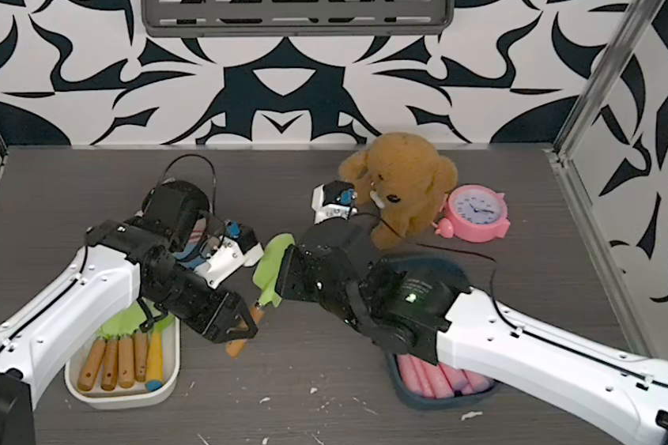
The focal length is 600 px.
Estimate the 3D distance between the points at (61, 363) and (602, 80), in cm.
107.9
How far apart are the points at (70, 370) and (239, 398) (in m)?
0.251
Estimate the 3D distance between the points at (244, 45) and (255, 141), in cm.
23.5
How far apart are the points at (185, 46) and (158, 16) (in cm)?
13.8
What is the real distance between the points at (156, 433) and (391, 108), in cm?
75.2
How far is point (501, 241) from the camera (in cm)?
108.8
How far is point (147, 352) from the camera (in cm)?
91.8
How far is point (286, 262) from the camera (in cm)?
69.0
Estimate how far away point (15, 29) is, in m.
1.056
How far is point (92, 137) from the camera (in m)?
1.257
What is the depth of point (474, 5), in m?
1.028
